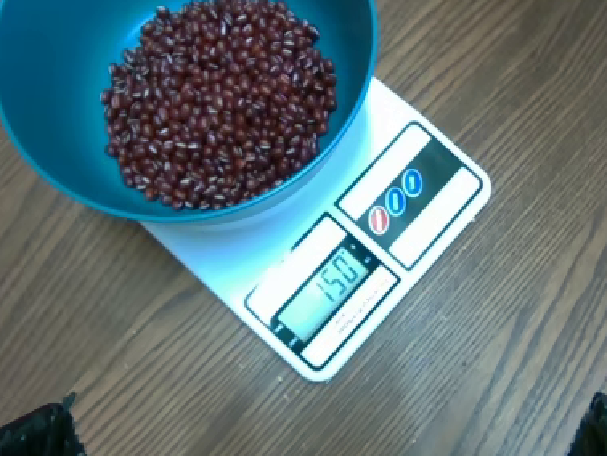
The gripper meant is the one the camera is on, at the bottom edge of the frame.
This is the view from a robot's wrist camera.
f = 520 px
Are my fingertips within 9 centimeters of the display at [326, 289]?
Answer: no
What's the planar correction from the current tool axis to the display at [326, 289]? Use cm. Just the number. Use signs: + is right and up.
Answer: -0.4, -7.1
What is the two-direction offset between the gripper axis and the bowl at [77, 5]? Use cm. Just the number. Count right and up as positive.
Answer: -12.8, 6.8
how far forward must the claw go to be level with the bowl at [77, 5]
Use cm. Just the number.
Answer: 21.5
